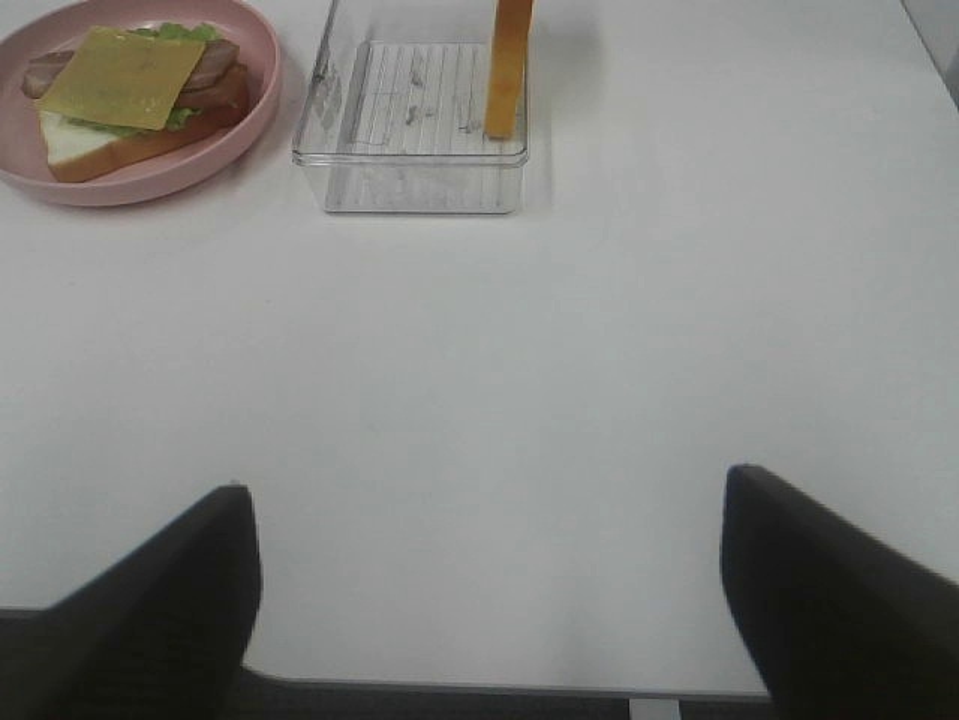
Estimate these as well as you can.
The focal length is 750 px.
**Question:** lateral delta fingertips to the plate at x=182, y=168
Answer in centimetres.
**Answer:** left by 16.7 cm

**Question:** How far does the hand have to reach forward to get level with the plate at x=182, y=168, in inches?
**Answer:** 13.8 in

